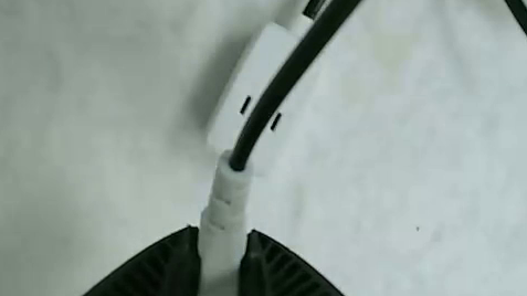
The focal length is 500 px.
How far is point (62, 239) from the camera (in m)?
0.195
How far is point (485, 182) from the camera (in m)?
0.199
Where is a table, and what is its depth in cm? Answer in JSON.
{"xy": [12, 83], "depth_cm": 18.6}
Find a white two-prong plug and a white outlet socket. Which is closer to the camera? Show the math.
White two-prong plug: pixel (217, 278), depth: about 12.3 cm
White outlet socket: pixel (249, 83), depth: about 17.0 cm
Compare the depths: 12.3 < 17.0
Answer: white two-prong plug
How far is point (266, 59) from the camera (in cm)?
17.0
